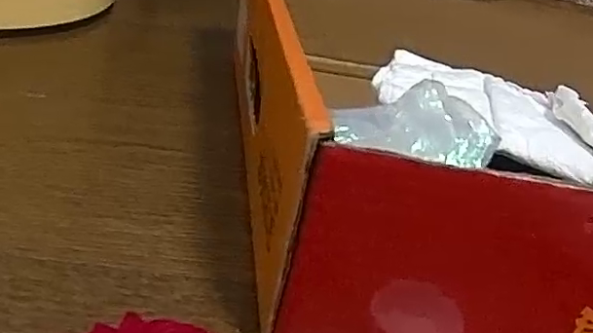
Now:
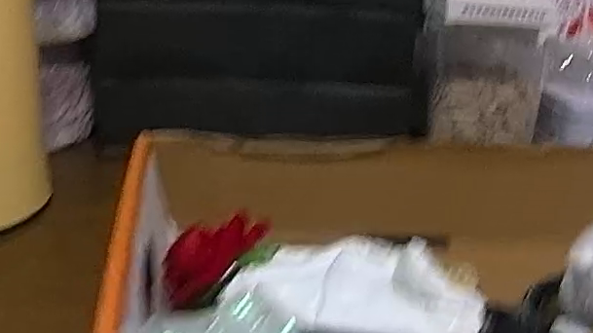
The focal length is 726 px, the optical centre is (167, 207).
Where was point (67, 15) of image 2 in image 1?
out of view
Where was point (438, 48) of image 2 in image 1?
out of view
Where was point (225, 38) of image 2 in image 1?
out of view
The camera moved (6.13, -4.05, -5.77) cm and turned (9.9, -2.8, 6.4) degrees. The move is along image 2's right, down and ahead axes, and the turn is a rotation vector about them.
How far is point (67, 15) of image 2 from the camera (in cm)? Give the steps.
Same point in image 1: out of view, so can't triangulate
Depth ≈ 55.8 cm
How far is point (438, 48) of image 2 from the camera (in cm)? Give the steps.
Same point in image 1: out of view, so can't triangulate
Depth ≈ 54.5 cm
